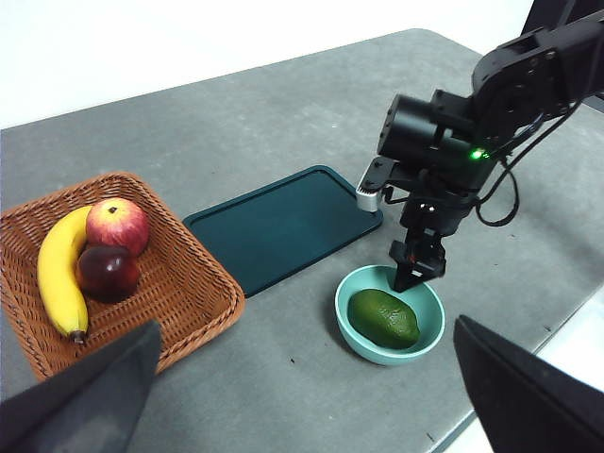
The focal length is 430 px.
The axial distance from the jaws to the banana at column 63, row 301 is 287 mm.
The lateral shift required before the jaws line up with the wicker basket at column 187, row 292 is 146 mm left.
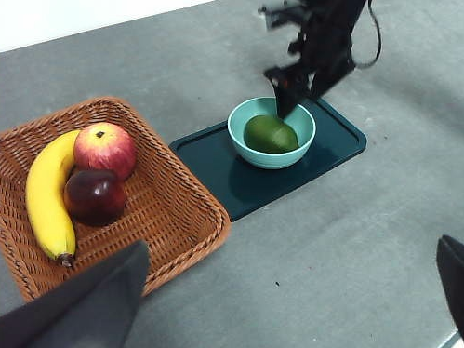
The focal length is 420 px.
The axial distance from the jaws to the wicker basket at column 172, row 213 is 348 mm.
The lateral shift required before the jaws line up with the wicker basket at column 172, row 213 is 149 mm left.
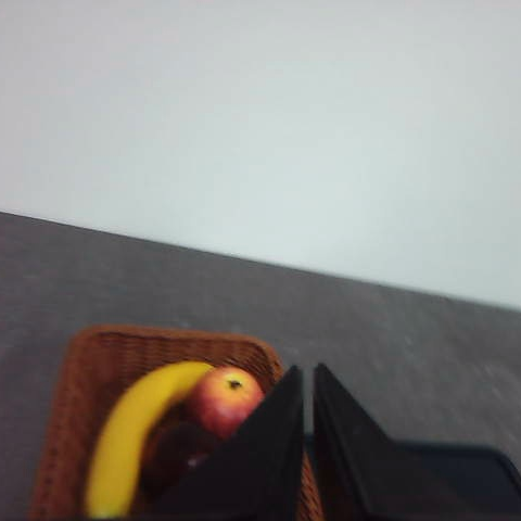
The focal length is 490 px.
The axial distance from the jaws to the yellow banana at column 113, row 474 is 174 mm.
The lateral shift required before the jaws line up with the basket at column 109, row 357 is 189 mm left.
